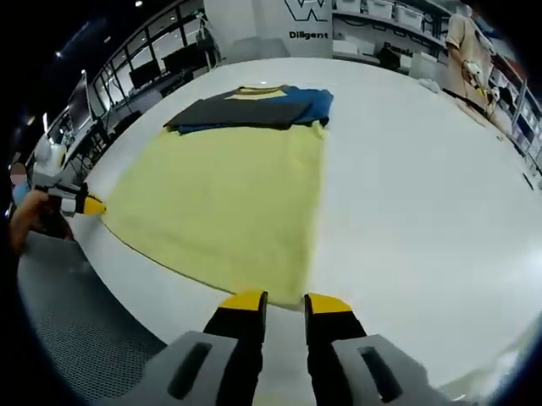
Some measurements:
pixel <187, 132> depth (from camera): 0.281 m
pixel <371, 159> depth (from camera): 0.195 m
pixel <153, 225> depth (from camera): 0.171 m
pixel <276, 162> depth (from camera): 0.202 m
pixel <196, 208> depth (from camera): 0.176 m
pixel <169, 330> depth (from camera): 0.108 m
